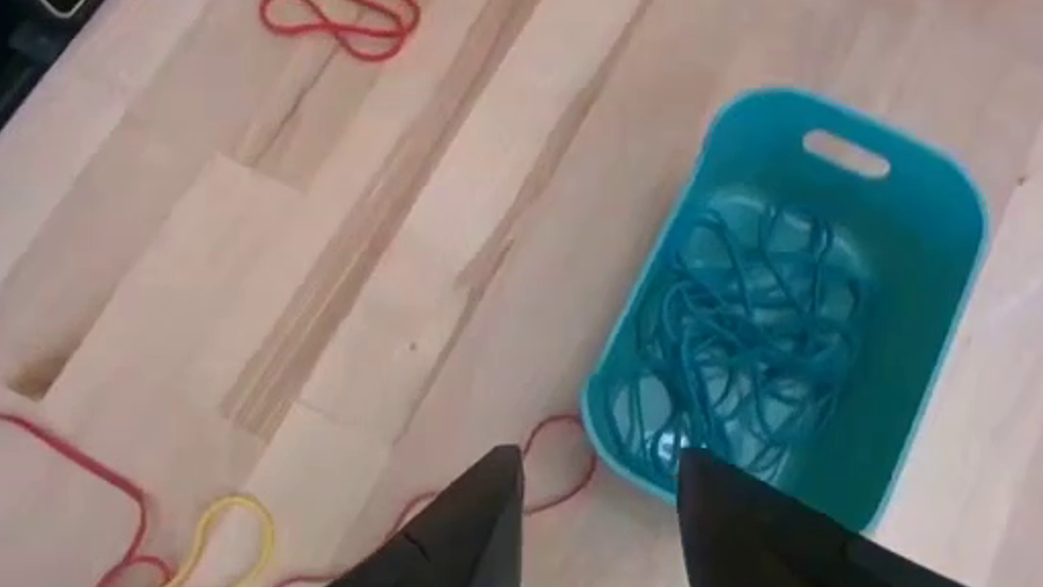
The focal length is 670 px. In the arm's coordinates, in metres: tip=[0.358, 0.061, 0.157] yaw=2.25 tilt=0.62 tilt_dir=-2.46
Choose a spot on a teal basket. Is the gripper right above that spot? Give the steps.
Teal basket: at (902, 207)
Where the gripper would land: (558, 515)
Gap right in the image ≈ 0.132 m
Gap up in the image ≈ 0.114 m
Image right, in the arm's axes = (cos(yaw), sin(yaw)) = (cos(2.25), sin(2.25)) = (-0.628, 0.778)
Image up, in the arm's axes = (-sin(yaw), cos(yaw)) = (-0.778, -0.628)
Move = gap right × image right + gap up × image up = 0.132 × (-0.628, 0.778) + 0.114 × (-0.778, -0.628) = (-0.172, 0.031) m
Goal = tip + move = (0.358, 0.061) + (-0.172, 0.031) = (0.186, 0.092) m
Distance to move = √((-0.172)² + 0.031²) = 0.175 m
Lined up (within 0.02 m)? 0.175 ≥ 0.02, so no
